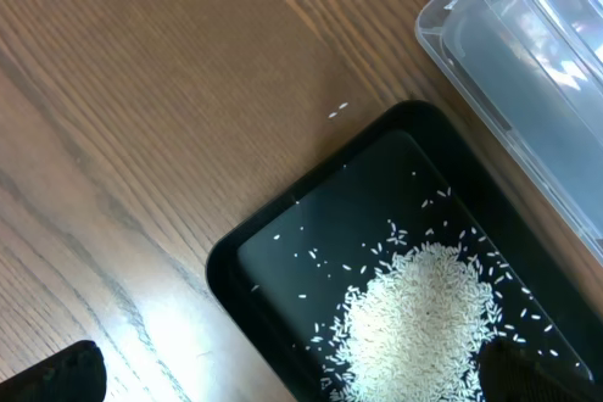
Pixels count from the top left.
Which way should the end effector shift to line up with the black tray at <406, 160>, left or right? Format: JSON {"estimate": "right"}
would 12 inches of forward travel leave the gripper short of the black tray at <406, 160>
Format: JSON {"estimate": false}
